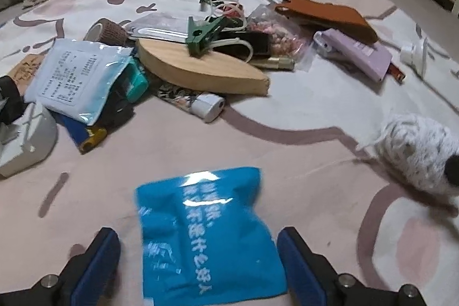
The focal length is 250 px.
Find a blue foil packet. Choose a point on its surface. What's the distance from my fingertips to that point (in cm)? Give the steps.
Where the fingertips would meet: at (195, 231), depth ≈ 13.1 cm
Blue foil packet: at (208, 250), depth ≈ 9.9 cm
Ahead = object depth - fingertip depth = 9.9 - 13.1 = -3.2 cm
Right of the fingertips ≈ 0.6 cm
Down from the fingertips ≈ 0.0 cm
Straight-line distance = √(ahead² + right² + down²) = √((-3.2)² + 0.6² + 0.0²) = 3.3 cm
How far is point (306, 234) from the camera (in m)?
0.113
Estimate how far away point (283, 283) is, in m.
0.098
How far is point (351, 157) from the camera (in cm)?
13.1
